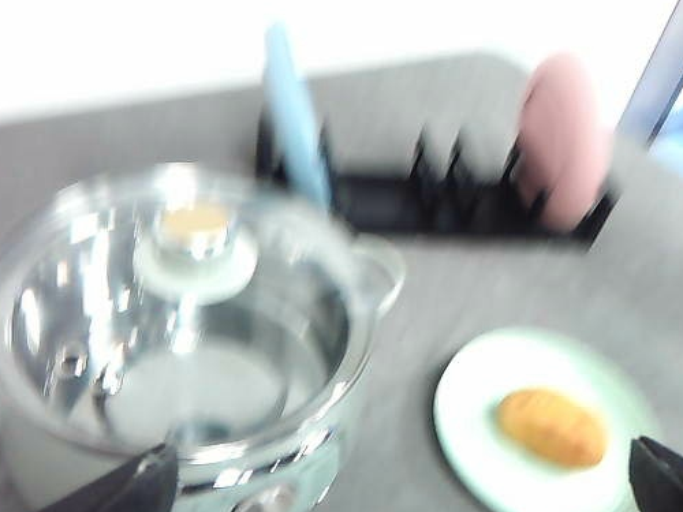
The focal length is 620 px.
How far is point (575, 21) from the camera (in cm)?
136.8
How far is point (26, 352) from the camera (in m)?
0.375
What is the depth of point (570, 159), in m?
0.660
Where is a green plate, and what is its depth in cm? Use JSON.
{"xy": [551, 500], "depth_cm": 51.7}
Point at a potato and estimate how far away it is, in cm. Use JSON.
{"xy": [560, 430], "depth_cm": 50.5}
